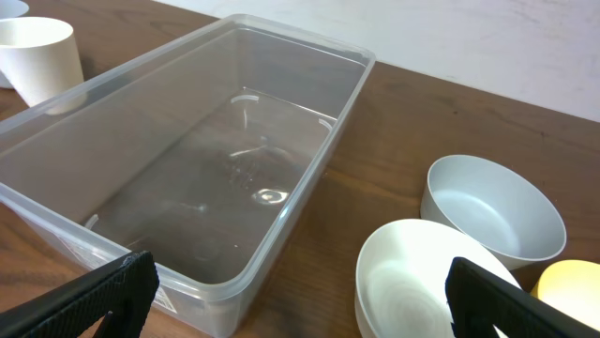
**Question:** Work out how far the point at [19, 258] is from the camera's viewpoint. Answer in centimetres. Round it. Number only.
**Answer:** 22

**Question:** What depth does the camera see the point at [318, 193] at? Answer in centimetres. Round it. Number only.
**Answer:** 31

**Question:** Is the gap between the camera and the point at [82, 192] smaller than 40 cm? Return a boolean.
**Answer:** True

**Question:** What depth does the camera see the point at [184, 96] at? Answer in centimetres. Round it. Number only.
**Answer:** 33

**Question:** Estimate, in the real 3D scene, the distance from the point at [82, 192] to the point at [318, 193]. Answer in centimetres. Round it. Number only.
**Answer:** 21

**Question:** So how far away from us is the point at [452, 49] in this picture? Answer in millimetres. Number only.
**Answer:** 528

